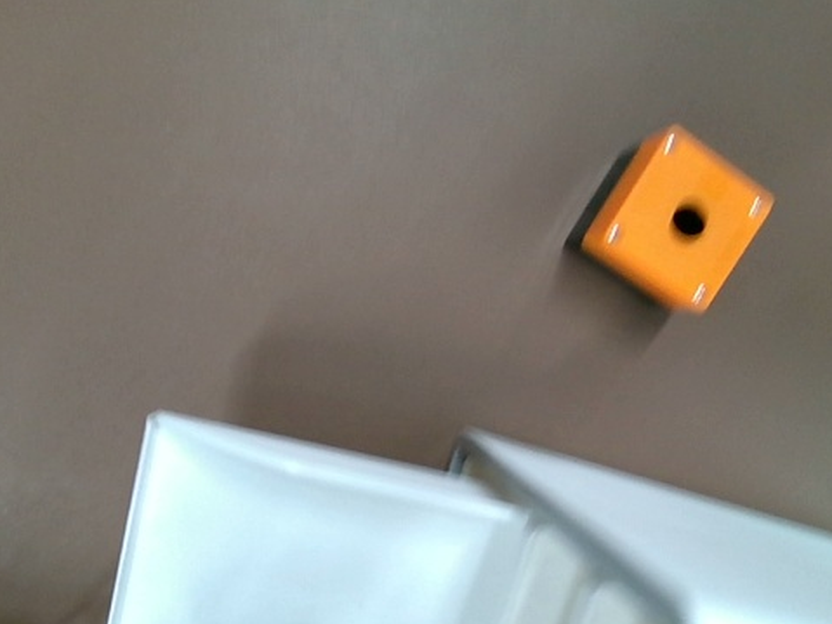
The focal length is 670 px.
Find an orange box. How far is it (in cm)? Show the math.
Position in the image: (681, 214)
Endpoints: (635, 284), (718, 157)
Size in pixels = √((718 - 635)² + (284 - 157)²) = 152 px
Actual size ≈ 8.2 cm
Distance from the camera = focal length · actual size / size in pixels = 670 · 8.2 / 152 = 36.1 cm
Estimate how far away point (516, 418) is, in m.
0.456
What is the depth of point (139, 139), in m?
0.400
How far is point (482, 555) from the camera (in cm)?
36.6
